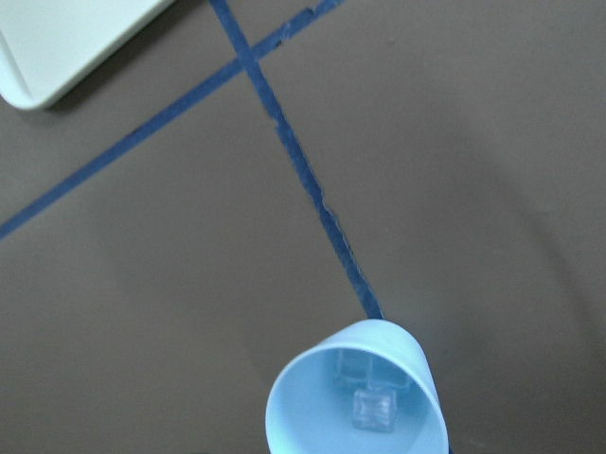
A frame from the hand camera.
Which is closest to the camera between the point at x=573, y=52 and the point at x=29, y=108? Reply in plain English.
That would be the point at x=573, y=52.
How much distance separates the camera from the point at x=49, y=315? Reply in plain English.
It's 331 mm away.
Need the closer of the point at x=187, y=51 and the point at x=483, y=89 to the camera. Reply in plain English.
The point at x=483, y=89, it seems.
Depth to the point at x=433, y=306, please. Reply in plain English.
I'd say 249 mm.
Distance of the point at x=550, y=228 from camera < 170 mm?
no
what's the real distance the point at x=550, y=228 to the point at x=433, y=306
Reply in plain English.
Best guess: 74 mm.
